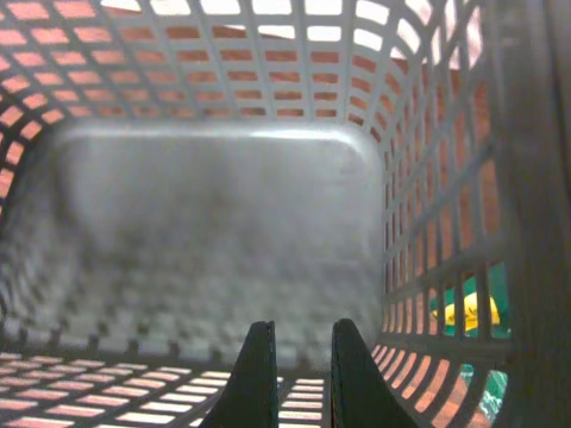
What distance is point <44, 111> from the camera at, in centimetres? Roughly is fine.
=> Roughly 38 cm from the viewpoint.
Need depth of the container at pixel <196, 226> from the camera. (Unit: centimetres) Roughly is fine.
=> Close to 36 cm.
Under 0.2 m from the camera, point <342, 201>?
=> no
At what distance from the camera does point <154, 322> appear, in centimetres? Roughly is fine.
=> Close to 34 cm.
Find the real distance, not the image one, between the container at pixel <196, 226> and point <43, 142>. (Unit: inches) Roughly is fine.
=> roughly 7 in
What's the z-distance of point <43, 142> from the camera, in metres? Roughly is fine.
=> I'd estimate 0.40 m.
